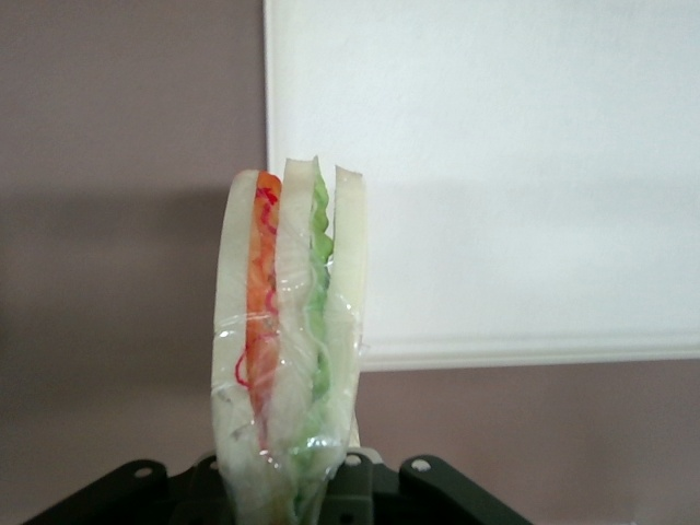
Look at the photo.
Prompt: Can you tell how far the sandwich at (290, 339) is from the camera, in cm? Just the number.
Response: 13.1

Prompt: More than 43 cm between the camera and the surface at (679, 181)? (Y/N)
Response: N

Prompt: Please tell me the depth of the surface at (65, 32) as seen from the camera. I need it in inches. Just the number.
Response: 9.5

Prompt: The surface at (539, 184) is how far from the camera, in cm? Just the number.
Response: 29.9

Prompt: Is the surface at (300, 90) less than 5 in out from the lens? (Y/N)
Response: N

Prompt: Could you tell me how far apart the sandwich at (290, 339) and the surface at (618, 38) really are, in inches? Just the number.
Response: 11.7

